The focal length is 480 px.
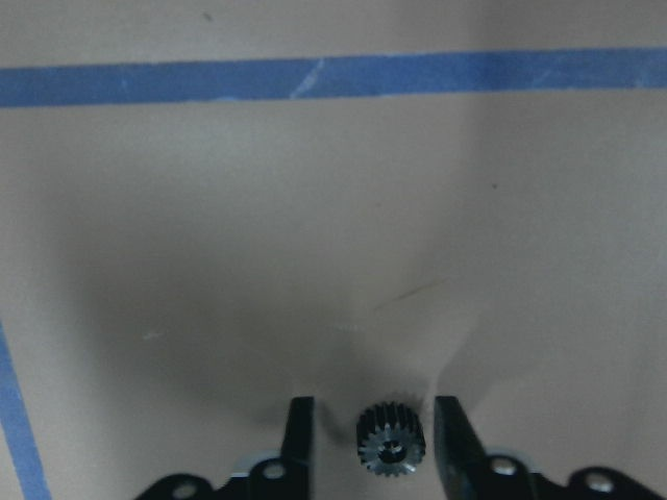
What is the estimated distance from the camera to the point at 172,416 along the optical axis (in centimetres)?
16.2

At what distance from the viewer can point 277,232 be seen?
141mm

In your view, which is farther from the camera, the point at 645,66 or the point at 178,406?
the point at 178,406

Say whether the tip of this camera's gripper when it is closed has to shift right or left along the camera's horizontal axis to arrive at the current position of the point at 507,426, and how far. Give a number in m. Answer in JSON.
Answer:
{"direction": "right", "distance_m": 0.045}

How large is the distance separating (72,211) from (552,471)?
0.585 ft

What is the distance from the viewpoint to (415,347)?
15.3 centimetres

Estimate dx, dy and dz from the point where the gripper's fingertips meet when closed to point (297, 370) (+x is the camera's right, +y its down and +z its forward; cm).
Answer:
(-2.5, -1.9, -0.4)

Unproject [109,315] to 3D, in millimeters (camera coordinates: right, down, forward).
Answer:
(-70, 20, 150)

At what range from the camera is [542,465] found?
168mm

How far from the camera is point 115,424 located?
0.163 meters

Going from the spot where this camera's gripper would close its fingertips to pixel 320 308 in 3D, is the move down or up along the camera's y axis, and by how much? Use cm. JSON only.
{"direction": "up", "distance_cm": 4.0}

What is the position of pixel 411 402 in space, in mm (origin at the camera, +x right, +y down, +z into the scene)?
(25, 50, 160)

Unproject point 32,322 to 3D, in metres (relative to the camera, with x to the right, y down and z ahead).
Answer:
(-0.095, 0.022, 0.150)

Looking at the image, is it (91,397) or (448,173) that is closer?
(448,173)

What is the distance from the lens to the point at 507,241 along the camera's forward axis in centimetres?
14.1

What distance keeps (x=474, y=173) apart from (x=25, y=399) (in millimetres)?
160

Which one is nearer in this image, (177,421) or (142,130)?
(142,130)

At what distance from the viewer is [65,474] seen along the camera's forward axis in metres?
0.170

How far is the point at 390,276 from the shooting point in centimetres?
14.5

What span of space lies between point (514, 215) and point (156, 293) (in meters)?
0.108

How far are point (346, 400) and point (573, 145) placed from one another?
4.07 inches

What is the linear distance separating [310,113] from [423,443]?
0.351ft

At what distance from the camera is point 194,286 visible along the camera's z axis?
146 millimetres

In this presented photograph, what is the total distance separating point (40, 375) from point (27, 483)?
0.047 metres

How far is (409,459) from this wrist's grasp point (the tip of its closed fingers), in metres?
0.015
